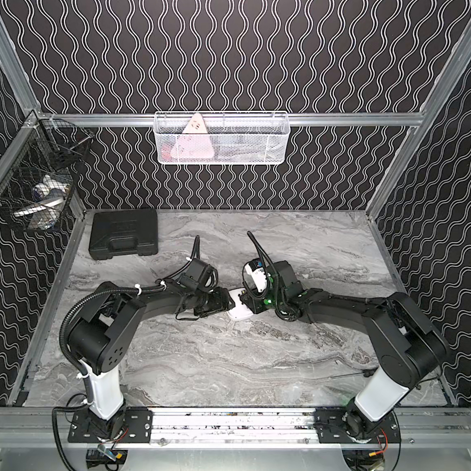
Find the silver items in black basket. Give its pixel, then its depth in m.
(47, 195), 0.877 m
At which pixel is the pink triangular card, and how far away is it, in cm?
(194, 142), 88.2 cm
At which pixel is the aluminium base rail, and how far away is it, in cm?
(6, 427), 77.0 cm
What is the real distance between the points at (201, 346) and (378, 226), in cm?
88.9
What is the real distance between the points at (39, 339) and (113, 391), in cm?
46.9
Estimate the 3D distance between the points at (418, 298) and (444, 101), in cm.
59.9
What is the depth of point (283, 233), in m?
1.18
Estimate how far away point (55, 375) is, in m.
0.84
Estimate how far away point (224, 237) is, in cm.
115.5
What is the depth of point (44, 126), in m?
0.94
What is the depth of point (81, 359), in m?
0.53
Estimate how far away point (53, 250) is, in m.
1.08
